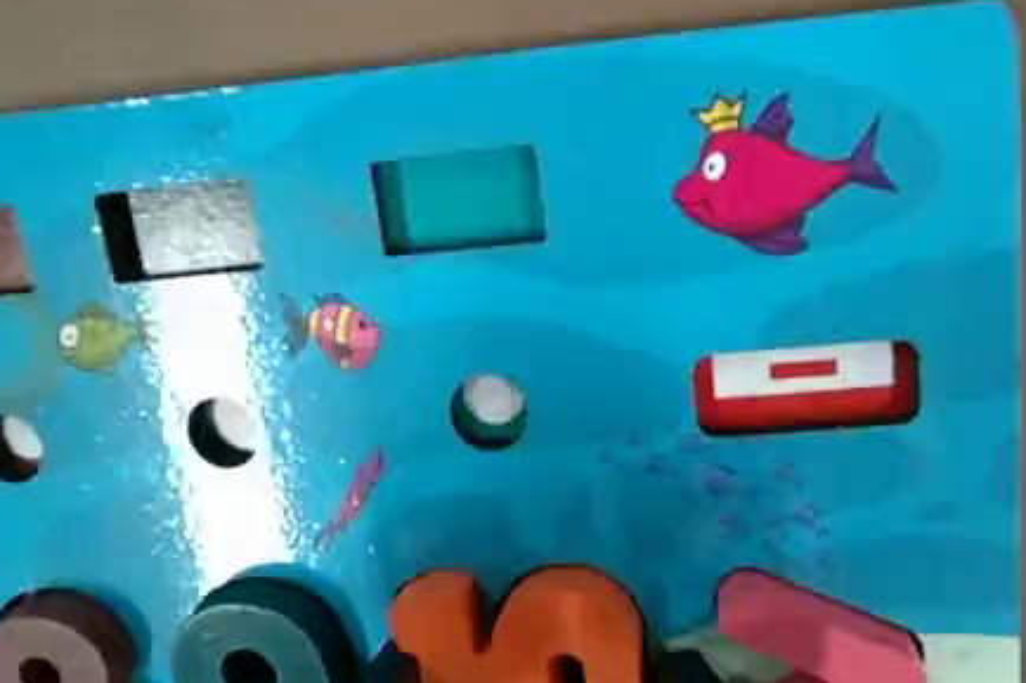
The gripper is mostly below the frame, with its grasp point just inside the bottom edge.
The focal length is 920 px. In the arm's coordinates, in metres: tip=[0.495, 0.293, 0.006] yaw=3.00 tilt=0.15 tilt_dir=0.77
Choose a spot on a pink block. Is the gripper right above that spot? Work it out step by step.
Pink block: at (859, 670)
Spot straight below the gripper: (557, 674)
Error right in the image: about 0.050 m
Error up in the image: about 0.006 m
Image right, in the arm's axes = (cos(yaw), sin(yaw)) = (cos(3.00), sin(3.00)) = (-0.990, 0.141)
Image up, in the arm's axes = (-sin(yaw), cos(yaw)) = (-0.141, -0.990)
Move = error right * image right + error up * image up = 0.050 * (-0.990, 0.141) + 0.006 * (-0.141, -0.990) = (-0.050, 0.001) m
New position = tip + move = (0.495, 0.293) + (-0.050, 0.001) = (0.445, 0.294) m
Length of the move = sqrt((-0.050)^2 + 0.001^2) = 0.050 m
Lined up (within 0.02 m)? 0.050 >= 0.02, so no
